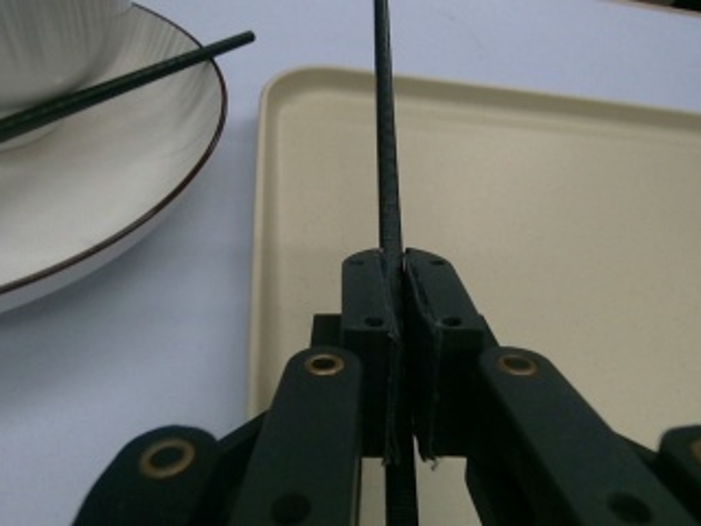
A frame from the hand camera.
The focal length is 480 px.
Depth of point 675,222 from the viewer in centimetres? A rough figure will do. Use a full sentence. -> Point 675,222 appears at a camera distance of 22cm.
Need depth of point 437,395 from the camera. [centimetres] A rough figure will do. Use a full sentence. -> From the lens, point 437,395 is about 8cm away.
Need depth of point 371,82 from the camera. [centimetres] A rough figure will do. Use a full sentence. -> The camera depth at point 371,82 is 23cm.
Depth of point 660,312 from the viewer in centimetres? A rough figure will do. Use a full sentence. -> From the viewpoint of this photo, point 660,312 is 18cm away.
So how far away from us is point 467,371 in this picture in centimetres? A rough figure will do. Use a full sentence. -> Point 467,371 appears at a camera distance of 8cm.
